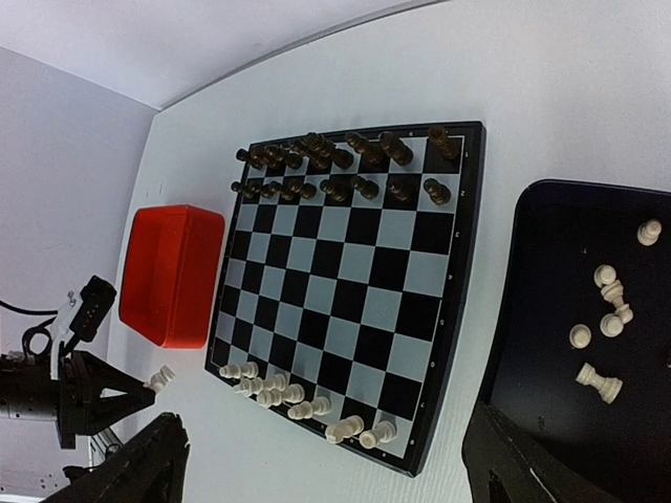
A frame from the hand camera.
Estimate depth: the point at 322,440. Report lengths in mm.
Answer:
308 millimetres.
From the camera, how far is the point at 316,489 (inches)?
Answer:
11.8 inches.
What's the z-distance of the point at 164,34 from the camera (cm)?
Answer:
46.6 centimetres.
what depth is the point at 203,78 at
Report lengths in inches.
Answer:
23.7 inches.
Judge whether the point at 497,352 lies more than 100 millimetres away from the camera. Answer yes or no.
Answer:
Yes.
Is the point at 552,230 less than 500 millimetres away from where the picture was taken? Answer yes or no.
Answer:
Yes.
